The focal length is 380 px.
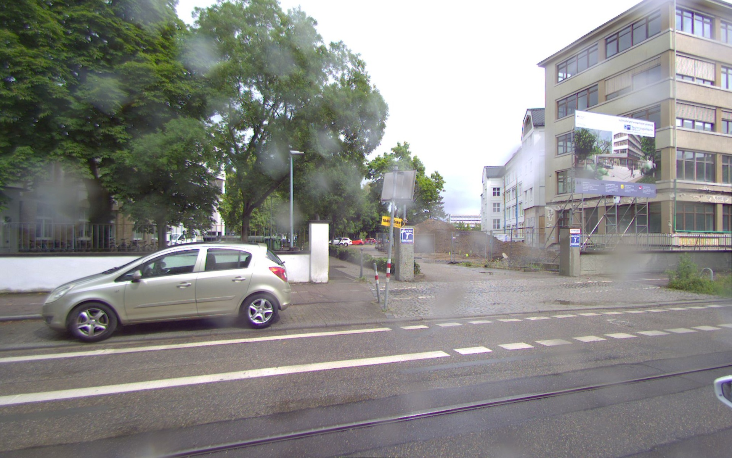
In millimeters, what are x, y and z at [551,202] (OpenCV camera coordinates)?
(20423, -3206, 42025)

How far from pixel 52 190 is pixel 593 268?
31.9 meters

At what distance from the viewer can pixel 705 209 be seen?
107ft

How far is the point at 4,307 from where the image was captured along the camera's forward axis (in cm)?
763

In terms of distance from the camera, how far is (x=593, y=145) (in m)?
16.7

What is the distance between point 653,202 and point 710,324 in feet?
102

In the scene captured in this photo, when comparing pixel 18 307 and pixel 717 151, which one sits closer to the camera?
pixel 18 307

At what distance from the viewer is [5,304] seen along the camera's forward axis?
787 centimetres

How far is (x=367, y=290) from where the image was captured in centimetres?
1013

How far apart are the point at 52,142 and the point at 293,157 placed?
10.7 metres

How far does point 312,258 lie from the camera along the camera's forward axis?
1185cm

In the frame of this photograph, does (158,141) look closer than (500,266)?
Yes

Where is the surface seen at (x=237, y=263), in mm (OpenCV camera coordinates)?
(-2312, 531, 6590)

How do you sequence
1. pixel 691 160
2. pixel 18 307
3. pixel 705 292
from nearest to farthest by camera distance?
1. pixel 18 307
2. pixel 705 292
3. pixel 691 160

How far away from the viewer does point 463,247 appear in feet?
125

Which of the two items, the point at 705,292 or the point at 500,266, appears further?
the point at 500,266

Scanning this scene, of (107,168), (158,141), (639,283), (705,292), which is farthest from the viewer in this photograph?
(107,168)

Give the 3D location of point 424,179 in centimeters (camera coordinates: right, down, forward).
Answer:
(600, -534, 4013)

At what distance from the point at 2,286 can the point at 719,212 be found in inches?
2049

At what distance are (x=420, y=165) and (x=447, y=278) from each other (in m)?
31.2

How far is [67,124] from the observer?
52.4ft

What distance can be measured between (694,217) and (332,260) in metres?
41.2

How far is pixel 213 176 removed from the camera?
1697 centimetres
